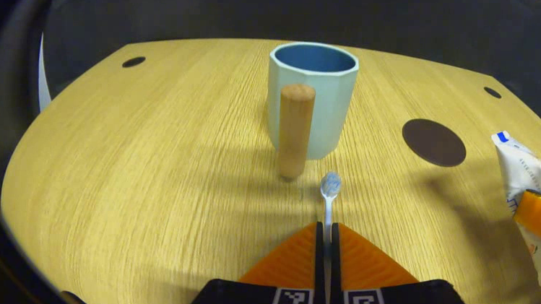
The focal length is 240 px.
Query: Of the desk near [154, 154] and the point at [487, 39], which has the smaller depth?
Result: the desk near [154, 154]
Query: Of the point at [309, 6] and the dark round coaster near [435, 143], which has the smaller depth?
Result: the dark round coaster near [435, 143]
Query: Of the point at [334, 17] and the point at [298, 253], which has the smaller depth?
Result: the point at [298, 253]
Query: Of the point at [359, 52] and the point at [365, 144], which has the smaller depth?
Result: the point at [365, 144]
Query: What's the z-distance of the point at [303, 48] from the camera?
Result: 19.8 centimeters
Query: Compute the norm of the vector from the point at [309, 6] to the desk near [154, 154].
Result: 44.2 centimeters
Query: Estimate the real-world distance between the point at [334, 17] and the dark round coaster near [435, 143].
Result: 38.4 centimeters
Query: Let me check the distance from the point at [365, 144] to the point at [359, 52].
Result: 32.7 centimeters
